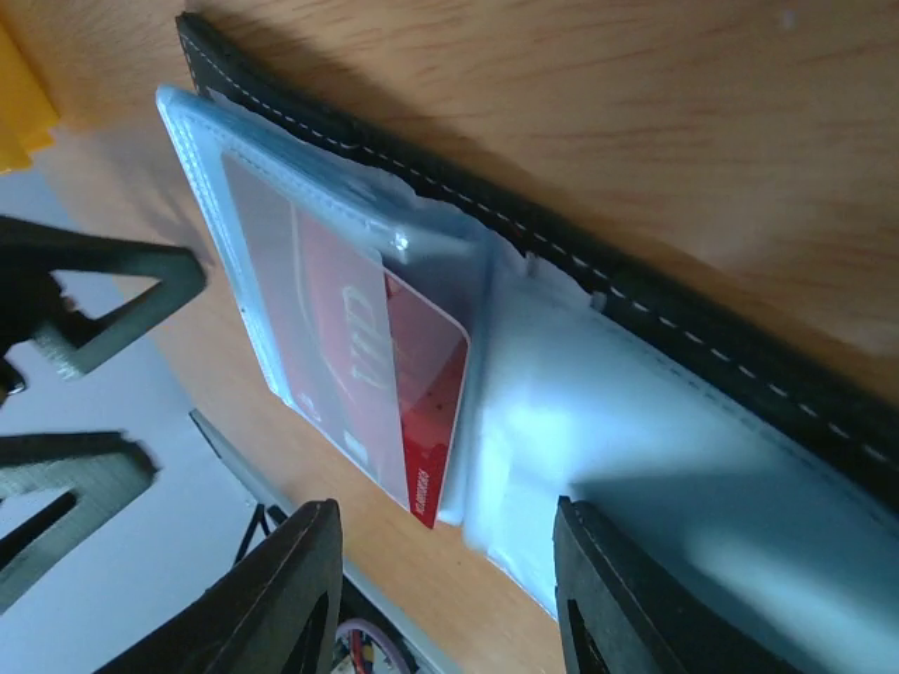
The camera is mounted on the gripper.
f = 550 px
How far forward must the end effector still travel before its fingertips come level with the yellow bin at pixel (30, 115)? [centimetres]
About 18.8 centimetres
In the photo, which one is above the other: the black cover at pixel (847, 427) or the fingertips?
The black cover at pixel (847, 427)
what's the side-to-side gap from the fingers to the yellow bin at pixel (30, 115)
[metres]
Left by 0.187 metres
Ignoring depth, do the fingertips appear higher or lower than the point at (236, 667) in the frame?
Higher
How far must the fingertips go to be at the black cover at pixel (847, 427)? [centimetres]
About 6.3 centimetres
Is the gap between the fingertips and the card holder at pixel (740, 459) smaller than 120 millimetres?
Yes
